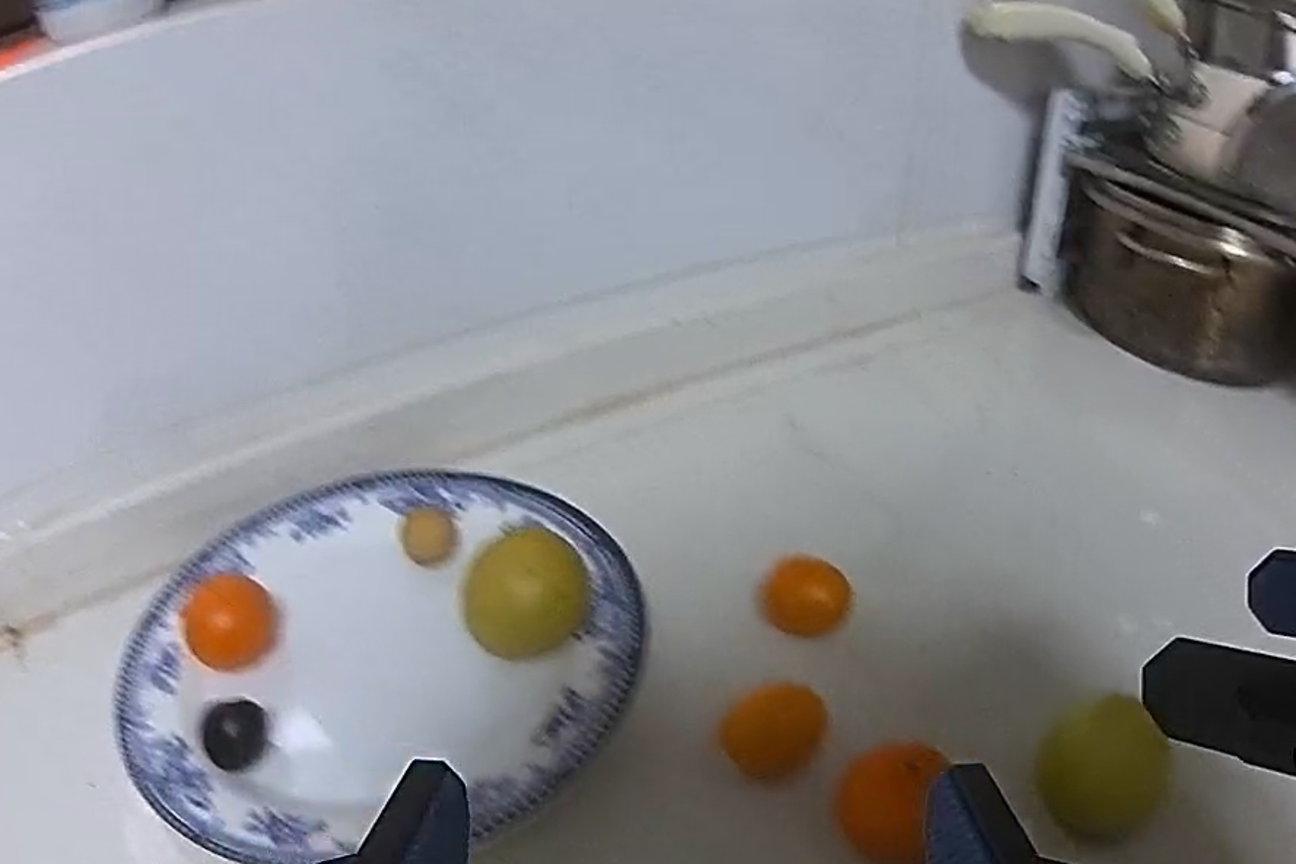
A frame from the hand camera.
[request] open gripper how much for the large yellow fruit @ (x=524, y=588)? In cm, please.
[reply] 4.8 cm.
[request] The orange @ (x=880, y=793) and the large yellow fruit @ (x=524, y=588): which of them is farther from the lens?
[reply] The large yellow fruit.
[request] the depth at the dark round fruit @ (x=232, y=727)? In cm, please.
[reply] 28.5 cm.
